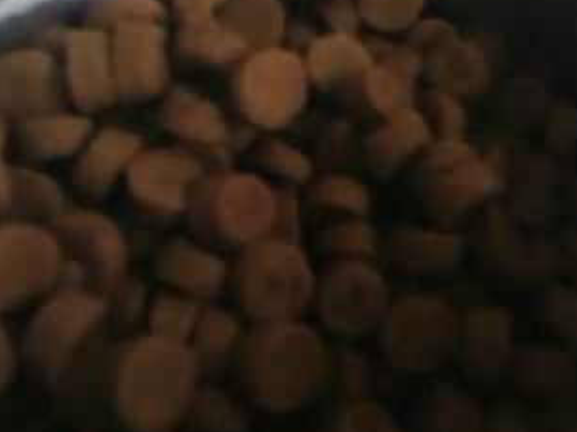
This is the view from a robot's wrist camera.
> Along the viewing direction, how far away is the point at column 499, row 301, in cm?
9.8
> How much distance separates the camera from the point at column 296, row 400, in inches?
3.3
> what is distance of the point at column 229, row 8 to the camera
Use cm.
11.0
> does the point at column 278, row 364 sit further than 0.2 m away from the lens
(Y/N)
N.
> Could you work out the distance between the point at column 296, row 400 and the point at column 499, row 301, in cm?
2.6
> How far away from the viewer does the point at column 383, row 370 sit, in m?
0.091
